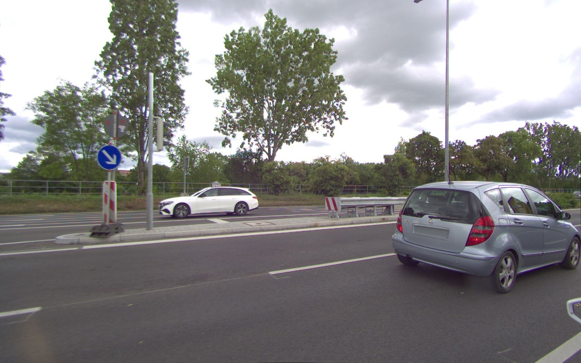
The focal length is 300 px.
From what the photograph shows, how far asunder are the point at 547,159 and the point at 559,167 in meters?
6.55

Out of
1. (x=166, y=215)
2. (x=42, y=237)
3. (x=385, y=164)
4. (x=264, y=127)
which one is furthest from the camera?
(x=385, y=164)

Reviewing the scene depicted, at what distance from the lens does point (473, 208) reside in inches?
160

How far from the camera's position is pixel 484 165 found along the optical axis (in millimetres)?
58285

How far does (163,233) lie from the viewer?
7801mm

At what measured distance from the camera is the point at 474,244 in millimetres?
3791

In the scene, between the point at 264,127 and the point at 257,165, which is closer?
the point at 264,127

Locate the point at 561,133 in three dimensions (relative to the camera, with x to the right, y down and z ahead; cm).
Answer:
(6228, -1109, 6913)

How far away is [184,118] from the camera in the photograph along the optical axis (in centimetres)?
2531

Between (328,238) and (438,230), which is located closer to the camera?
(438,230)

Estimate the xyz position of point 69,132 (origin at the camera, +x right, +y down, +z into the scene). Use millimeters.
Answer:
(-22071, -4889, 29411)

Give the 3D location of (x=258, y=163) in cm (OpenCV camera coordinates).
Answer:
(-436, -246, 3761)

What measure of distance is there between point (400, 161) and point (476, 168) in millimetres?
28443

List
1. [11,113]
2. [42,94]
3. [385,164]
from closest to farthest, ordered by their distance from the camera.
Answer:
[11,113] < [42,94] < [385,164]

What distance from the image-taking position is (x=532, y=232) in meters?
4.76

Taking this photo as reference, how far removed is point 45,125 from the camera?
28550 millimetres

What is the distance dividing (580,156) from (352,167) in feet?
231

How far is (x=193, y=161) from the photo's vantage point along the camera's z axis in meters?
35.7

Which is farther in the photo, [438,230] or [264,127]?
[264,127]

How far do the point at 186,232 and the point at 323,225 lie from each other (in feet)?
14.0

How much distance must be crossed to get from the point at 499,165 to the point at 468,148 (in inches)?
410

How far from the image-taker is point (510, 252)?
436 centimetres

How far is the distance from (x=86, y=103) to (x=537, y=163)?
95.8m
